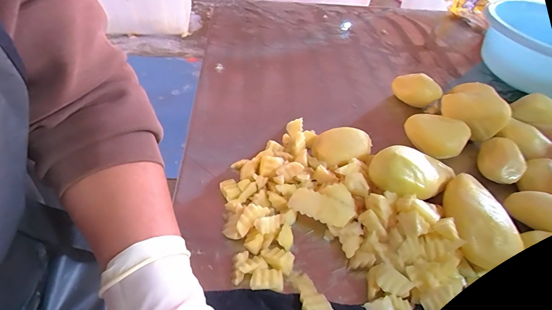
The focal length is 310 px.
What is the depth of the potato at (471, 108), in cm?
45.9
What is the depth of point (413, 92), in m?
0.496
